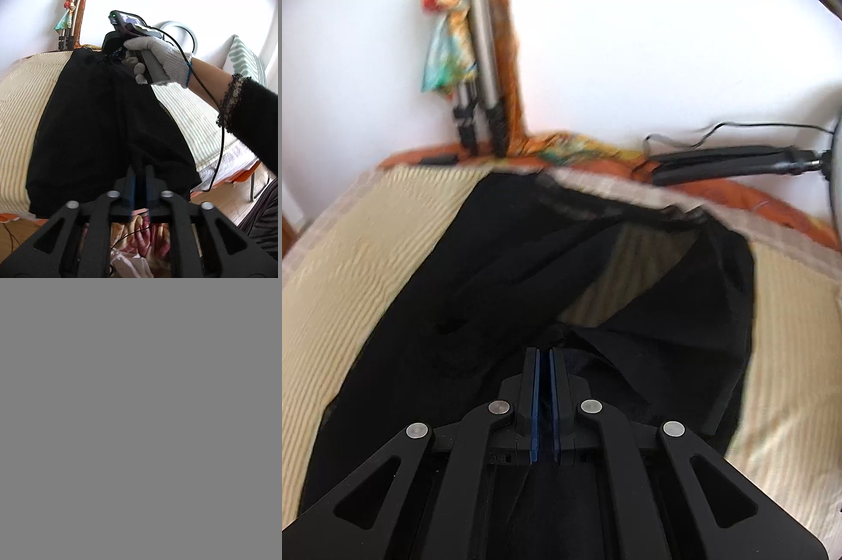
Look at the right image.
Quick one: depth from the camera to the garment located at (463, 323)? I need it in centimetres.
approximately 15.2cm
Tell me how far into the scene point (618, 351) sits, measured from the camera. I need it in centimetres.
approximately 13.2cm
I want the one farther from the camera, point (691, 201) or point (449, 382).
point (691, 201)
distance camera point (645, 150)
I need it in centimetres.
approximately 28.1cm
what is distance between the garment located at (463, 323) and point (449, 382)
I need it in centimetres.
approximately 3.8cm
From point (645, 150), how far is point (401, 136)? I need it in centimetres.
approximately 40.9cm
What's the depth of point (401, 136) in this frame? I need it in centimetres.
approximately 36.2cm
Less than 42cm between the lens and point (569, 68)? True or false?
true
